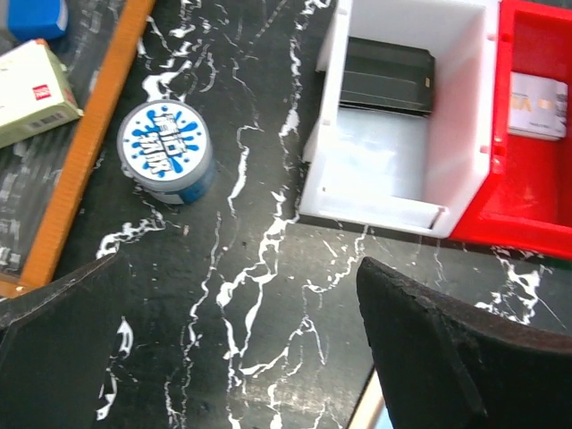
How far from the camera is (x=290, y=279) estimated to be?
0.329 meters

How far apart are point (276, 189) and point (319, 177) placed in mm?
64

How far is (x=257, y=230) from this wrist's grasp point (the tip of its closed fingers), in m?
0.185

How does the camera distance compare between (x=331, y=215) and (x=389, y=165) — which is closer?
(x=331, y=215)

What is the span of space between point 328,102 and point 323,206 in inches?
3.07

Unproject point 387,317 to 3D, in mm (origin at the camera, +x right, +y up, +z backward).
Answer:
(31, -32, -122)

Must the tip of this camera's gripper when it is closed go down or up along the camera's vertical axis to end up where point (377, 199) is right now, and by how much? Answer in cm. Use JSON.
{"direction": "up", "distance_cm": 3.0}

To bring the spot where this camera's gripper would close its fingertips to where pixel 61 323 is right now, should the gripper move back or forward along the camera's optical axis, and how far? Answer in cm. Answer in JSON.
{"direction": "back", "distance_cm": 5.7}

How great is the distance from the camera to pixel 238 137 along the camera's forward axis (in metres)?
0.346

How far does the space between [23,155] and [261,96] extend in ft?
0.711

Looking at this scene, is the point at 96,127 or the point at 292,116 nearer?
the point at 96,127

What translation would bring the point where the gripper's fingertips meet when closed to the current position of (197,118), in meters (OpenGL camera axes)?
(-0.045, 0.087, -0.122)

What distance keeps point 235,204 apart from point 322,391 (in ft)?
0.559

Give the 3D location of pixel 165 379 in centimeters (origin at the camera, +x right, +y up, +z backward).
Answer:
(-9.7, -13.3, -30.1)

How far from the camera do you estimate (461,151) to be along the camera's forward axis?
301 millimetres

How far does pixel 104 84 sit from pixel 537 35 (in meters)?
0.358

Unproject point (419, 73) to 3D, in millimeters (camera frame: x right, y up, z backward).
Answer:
(118, 125, -357)

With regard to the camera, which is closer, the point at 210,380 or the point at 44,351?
the point at 44,351

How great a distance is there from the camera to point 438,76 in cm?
35.8

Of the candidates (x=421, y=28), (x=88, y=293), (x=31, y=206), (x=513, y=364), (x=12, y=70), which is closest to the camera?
(x=513, y=364)

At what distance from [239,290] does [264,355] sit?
5.6 centimetres

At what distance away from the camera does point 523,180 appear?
36.6 centimetres

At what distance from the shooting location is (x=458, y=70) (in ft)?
1.067

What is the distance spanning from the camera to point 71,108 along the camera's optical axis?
0.958 ft

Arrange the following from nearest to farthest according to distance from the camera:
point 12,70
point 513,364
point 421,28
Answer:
1. point 513,364
2. point 12,70
3. point 421,28

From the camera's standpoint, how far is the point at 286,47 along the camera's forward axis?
36.7 centimetres

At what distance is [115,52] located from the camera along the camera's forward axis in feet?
1.053
